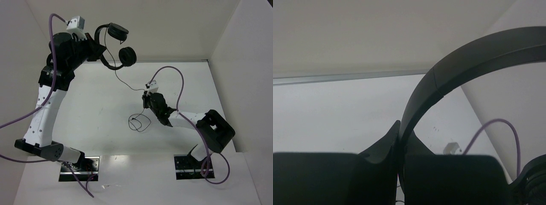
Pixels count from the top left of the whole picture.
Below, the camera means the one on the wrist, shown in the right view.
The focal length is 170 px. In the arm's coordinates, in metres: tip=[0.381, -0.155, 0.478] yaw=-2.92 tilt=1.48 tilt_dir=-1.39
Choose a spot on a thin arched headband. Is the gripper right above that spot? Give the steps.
Thin arched headband: at (452, 73)
Spot straight below the gripper: (402, 122)
Error right in the picture ~ -0.009 m, after correcting for the viewing angle (in raw pixels, the point is right of the landing spot)
Error up in the picture ~ -0.016 m, after correcting for the viewing angle (in raw pixels, the point is above the landing spot)
Picture right, in the arm's axes = (cos(yaw), sin(yaw)) = (cos(-2.92), sin(-2.92)) = (-0.976, -0.220)
Picture up, in the arm's axes = (-sin(yaw), cos(yaw)) = (0.220, -0.976)
Move = error right * picture right + error up * picture up = -0.009 * (-0.976, -0.220) + (-0.016) * (0.220, -0.976) = (0.005, 0.018) m
Goal = tip + move = (0.381, -0.155) + (0.005, 0.018) = (0.386, -0.137) m
Length of the move = sqrt(0.005**2 + 0.018**2) = 0.019 m
Lined up (within 0.02 m)? 0.019 < 0.02, so yes
